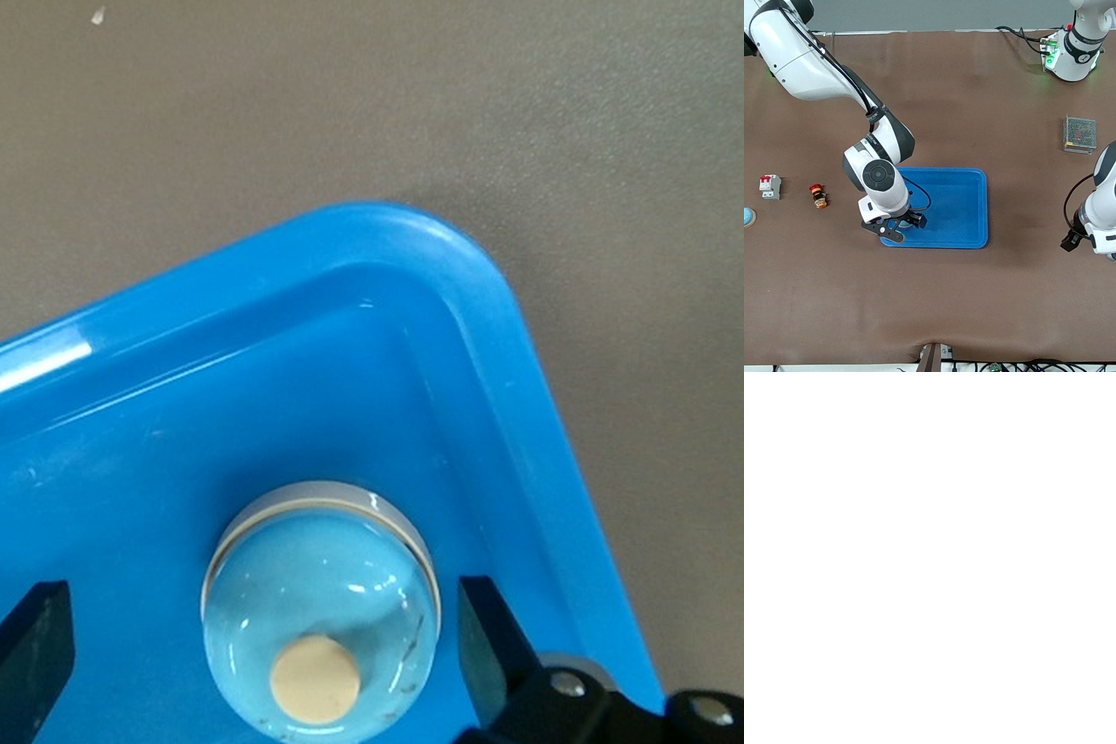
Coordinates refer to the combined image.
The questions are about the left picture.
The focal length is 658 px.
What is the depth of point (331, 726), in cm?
15.1
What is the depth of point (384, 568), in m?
0.16
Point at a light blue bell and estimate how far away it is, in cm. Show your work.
Position in the image: (321, 603)
Edge pixels: (201, 615), (441, 615)
Apparent size = 441 - 201 = 240 px
Real size ≈ 5.9 cm
Depth = focal length × real size / apparent size = 658 × 5.9 / 240 = 16.2 cm
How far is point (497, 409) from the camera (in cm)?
15.0
